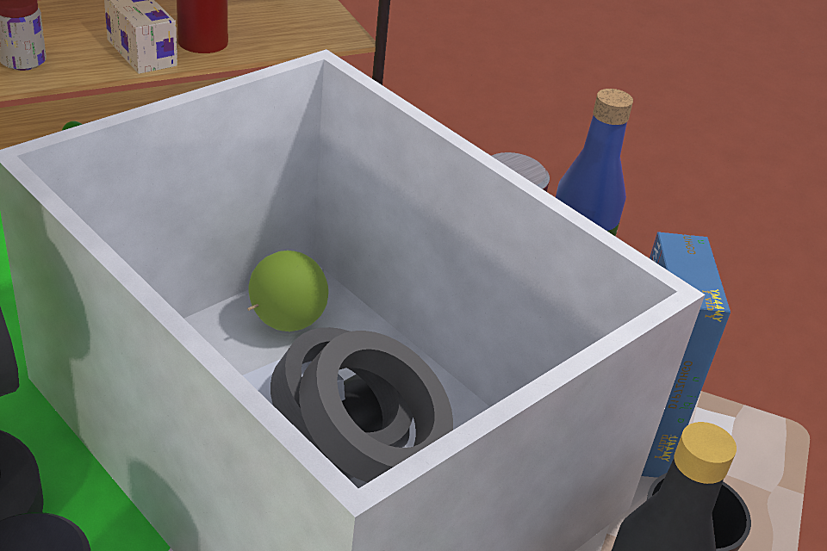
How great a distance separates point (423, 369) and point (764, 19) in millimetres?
3041

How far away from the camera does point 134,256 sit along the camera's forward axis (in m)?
0.882

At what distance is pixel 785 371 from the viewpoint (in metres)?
2.121

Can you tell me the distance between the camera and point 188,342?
2.050 ft

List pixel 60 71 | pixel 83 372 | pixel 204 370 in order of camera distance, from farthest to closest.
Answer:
pixel 60 71 > pixel 83 372 > pixel 204 370

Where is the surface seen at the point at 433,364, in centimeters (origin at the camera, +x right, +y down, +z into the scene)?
(1.8, 7.9, 94.8)

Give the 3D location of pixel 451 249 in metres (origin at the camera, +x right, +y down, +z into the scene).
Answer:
(0.031, -0.021, 0.874)

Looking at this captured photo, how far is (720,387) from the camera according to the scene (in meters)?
2.065

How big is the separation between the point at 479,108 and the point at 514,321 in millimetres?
2018

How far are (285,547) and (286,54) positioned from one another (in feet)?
4.001

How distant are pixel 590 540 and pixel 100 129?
0.478 meters

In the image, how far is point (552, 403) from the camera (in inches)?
24.90

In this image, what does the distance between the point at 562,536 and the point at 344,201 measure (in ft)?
1.187

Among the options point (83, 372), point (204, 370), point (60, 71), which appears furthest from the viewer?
point (60, 71)

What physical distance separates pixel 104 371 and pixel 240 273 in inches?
10.08

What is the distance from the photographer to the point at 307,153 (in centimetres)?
95.8

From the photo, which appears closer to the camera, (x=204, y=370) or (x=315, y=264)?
(x=204, y=370)

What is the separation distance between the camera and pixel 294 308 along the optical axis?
0.919 metres

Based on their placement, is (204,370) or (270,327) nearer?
(204,370)

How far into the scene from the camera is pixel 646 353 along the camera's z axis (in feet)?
2.275

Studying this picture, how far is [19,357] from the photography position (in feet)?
2.978

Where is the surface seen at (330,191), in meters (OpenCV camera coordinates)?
(-0.075, -0.076, 0.977)
